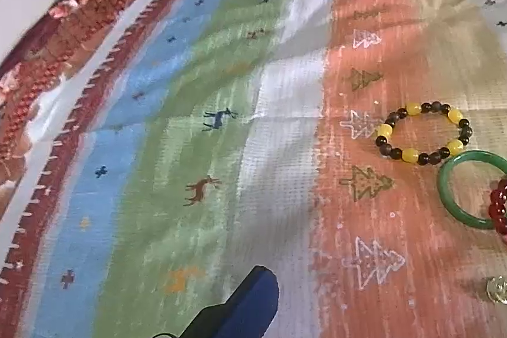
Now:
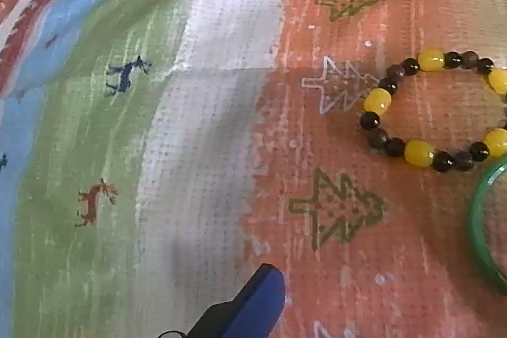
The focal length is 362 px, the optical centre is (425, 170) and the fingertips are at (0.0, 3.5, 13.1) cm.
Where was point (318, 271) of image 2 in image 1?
[358, 211]
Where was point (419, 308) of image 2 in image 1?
[415, 230]
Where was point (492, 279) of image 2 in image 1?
[457, 217]
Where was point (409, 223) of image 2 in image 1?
[407, 188]
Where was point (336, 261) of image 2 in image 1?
[367, 206]
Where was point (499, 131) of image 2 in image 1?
[456, 141]
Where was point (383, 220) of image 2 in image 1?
[393, 187]
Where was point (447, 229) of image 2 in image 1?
[429, 191]
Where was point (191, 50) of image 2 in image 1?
[265, 106]
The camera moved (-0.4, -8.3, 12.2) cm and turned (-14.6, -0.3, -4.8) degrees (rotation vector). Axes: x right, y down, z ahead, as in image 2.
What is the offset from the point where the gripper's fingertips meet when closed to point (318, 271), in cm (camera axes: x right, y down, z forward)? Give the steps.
Same point in image 1: (358, 211)
Lens distortion: small
Without the rotation = (358, 211) rotated by (14.6, 0.3, 4.8) degrees = (360, 113)
Disparity in y = 113 − 271 = -158 px
Pixels from centre = 113 − 170 = -57 px
Depth = (focal length × move down − pixels from centre × move ahead) ÷ disparity = (362 × (-8.3) − (-57) × 12.2) ÷ (-158) = (-3004.6 − (-695.4)) ÷ (-158) = -2309.2 ÷ (-158) = 14.6 cm
Right of the camera ≈ -4.6 cm
Down from the camera ≈ 4.3 cm
From the fingertips = (right, down, depth) − fingertips = (-4.6, 4.3, 14.6) − (0.0, 3.5, 13.1) = (-4.6, 0.8, 1.5) cm
Would closing now pinch that exact spot? maybe
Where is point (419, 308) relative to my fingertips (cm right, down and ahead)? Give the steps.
Same point in image 1: (415, 230)
Lens distortion: small
Without the rotation = (415, 230) rotated by (14.6, 0.3, 4.8) degrees = (416, 136)
Disparity in y = 136 − 308 = -172 px
Pixels from centre = 136 − 170 = -34 px
Depth = (focal length × move down − pixels from centre × move ahead) ÷ disparity = (362 × (-8.3) − (-34) × 12.2) ÷ (-172) = (-3004.6 − (-414.8)) ÷ (-172) = -2589.8 ÷ (-172) = 15.1 cm
Right of the camera ≈ -0.3 cm
Down from the camera ≈ 6.1 cm
From the fingertips = (right, down, depth) − fingertips = (-0.3, 6.1, 15.1) − (0.0, 3.5, 13.1) = (-0.3, 2.6, 2.0) cm
Would closing now pinch that exact spot? no
